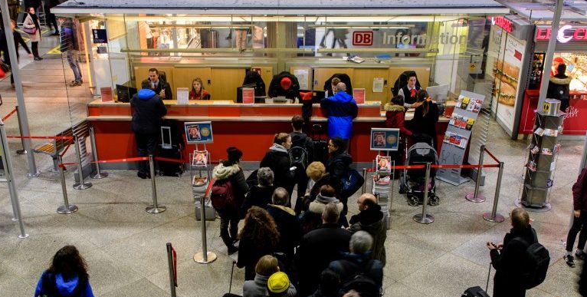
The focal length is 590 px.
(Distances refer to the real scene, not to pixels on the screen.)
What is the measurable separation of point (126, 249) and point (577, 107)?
8.91 metres

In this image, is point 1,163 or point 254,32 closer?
point 1,163

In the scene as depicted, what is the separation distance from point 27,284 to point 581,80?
10.6 m

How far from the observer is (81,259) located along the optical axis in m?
4.56

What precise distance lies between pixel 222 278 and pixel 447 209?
11.7 feet

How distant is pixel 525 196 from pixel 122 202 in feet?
19.2

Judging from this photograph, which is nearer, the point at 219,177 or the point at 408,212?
the point at 219,177

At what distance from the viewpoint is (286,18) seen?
10443mm

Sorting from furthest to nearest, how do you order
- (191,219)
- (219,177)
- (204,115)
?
1. (204,115)
2. (191,219)
3. (219,177)

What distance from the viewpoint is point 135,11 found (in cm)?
908

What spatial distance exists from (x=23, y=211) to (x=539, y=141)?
7.23 meters

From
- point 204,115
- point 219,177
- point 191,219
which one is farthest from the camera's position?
point 204,115

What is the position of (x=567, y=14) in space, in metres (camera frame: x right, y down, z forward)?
(5.38, -2.63, 11.69)

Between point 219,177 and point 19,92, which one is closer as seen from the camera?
point 219,177

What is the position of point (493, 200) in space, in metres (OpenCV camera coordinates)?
(2.84, 0.74, 8.40)

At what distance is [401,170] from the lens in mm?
9331

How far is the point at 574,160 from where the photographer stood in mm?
10547

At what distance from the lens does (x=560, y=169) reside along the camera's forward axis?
10.0 m

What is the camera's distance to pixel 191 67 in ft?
35.8

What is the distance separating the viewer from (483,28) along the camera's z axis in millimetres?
10197

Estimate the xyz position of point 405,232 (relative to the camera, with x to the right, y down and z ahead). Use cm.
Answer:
(146, 110, 767)

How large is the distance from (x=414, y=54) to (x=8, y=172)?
7136 millimetres

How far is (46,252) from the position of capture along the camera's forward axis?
711cm
